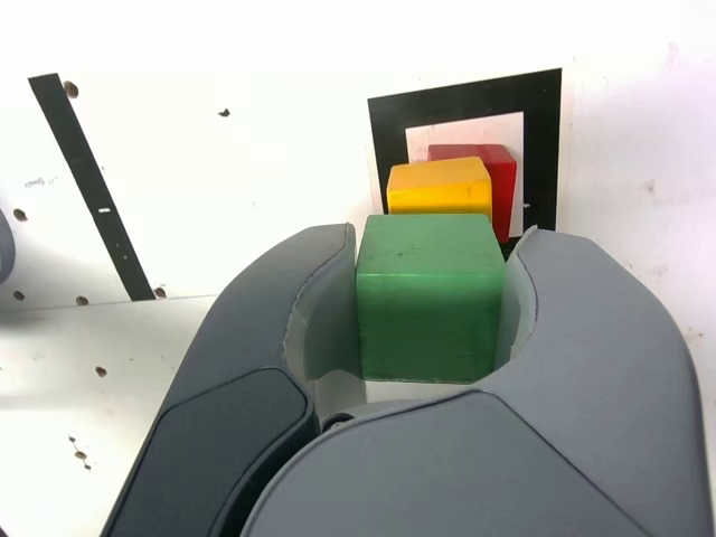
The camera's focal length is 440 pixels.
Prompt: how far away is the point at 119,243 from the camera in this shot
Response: 11 inches.

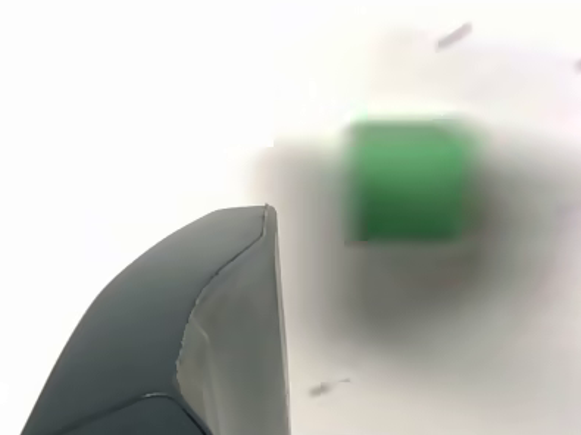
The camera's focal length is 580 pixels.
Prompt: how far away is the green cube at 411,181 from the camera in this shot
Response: 9 inches.

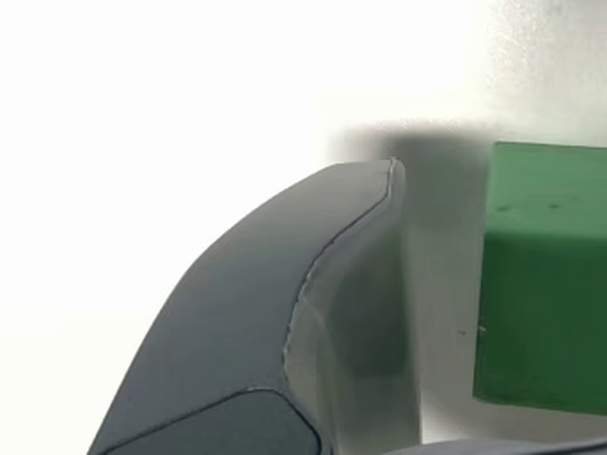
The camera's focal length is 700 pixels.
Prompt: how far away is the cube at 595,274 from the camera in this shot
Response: 4 inches.

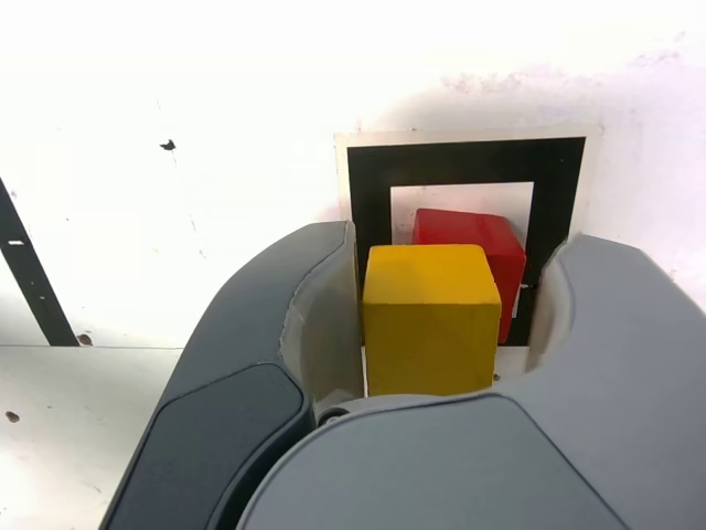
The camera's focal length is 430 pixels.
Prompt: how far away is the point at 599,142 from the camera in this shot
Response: 7 inches.

